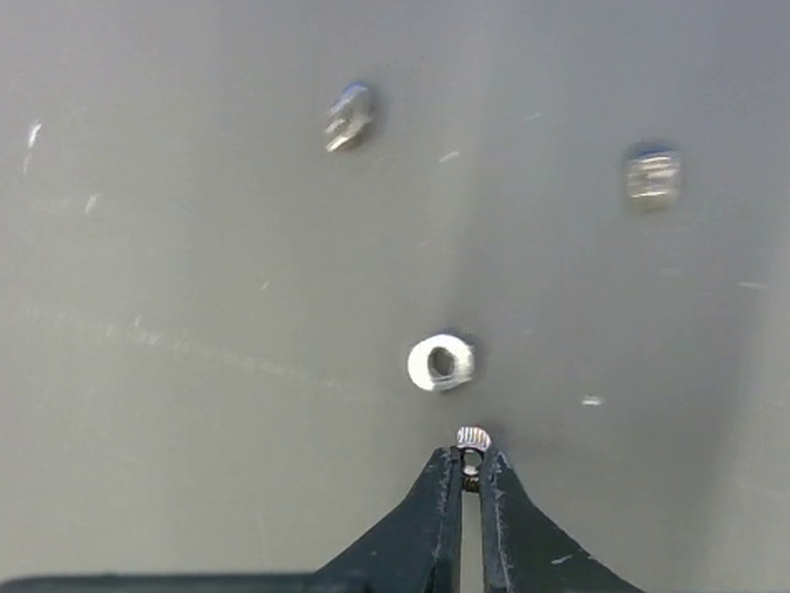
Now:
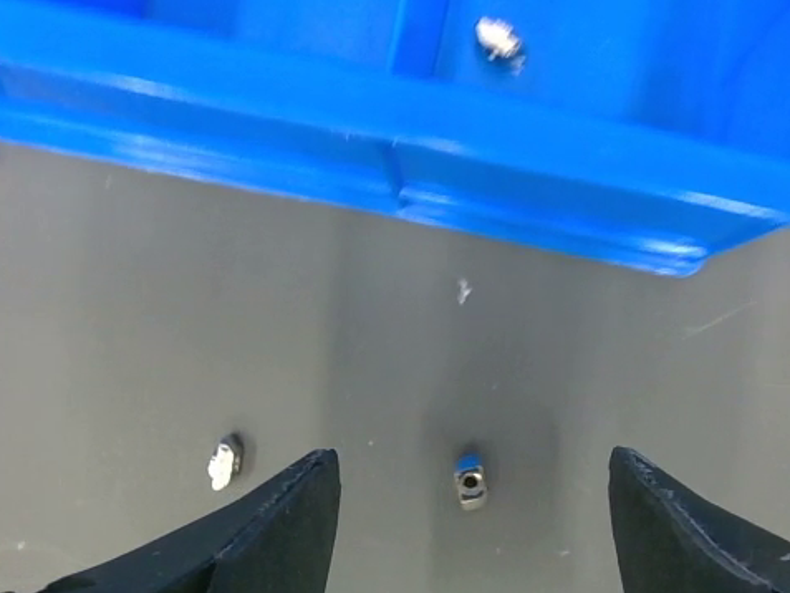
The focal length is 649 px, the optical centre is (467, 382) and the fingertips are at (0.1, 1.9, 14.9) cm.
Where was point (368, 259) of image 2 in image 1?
out of view
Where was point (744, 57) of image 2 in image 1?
out of view
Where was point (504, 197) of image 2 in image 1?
out of view
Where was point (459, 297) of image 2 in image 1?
out of view
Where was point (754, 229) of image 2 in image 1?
out of view
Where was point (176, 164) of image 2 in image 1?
out of view
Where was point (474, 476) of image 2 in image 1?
[662, 173]
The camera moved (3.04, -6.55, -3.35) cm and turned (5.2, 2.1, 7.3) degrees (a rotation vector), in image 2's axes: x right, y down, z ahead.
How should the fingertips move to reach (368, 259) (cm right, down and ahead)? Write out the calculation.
In image 1: out of view, so can't triangulate
Depth ≈ 18.4 cm
Right of the camera = (x - centre x) * depth / focal length = (368 - 467) * 18.4 / 649 = -2.8 cm
Down from the camera = (y - centre y) * depth / focal length = (259 - 382) * 18.4 / 649 = -3.5 cm
From the fingertips = (right, down, depth) - fingertips = (-2.8, -3.5, 18.4) - (0.1, 1.9, 14.9) = (-2.9, -5.4, 3.5) cm
Would closing now pinch that exact spot? no
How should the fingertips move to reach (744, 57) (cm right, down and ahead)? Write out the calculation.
In image 1: out of view, so can't triangulate
Depth ≈ 16.4 cm
Right of the camera = (x - centre x) * depth / focal length = (744 - 467) * 16.4 / 649 = 7.0 cm
Down from the camera = (y - centre y) * depth / focal length = (57 - 382) * 16.4 / 649 = -8.2 cm
From the fingertips = (right, down, depth) - fingertips = (7.0, -8.2, 16.4) - (0.1, 1.9, 14.9) = (6.9, -10.1, 1.5) cm
Would closing now pinch that exact spot? no
